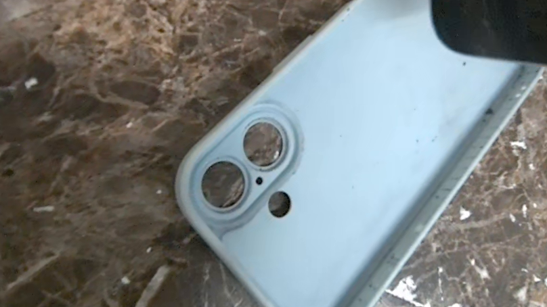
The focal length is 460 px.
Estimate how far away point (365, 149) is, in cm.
16.3
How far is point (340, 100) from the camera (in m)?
0.161
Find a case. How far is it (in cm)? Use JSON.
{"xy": [361, 186], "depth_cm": 16.1}
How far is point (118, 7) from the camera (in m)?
0.137
